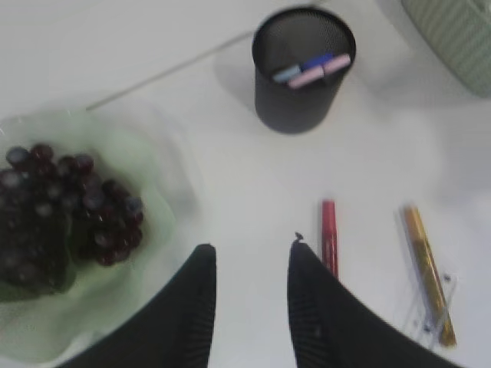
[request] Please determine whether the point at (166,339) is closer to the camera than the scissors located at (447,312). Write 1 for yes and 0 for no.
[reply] 1
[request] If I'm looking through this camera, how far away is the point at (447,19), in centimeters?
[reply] ~35.2 cm
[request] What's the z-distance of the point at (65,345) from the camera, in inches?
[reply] ~12.1 in
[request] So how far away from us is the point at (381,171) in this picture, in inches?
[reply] ~14.8 in
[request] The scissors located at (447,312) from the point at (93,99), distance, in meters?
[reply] ~0.400 m
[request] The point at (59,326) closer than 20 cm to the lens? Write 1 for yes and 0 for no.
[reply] 0
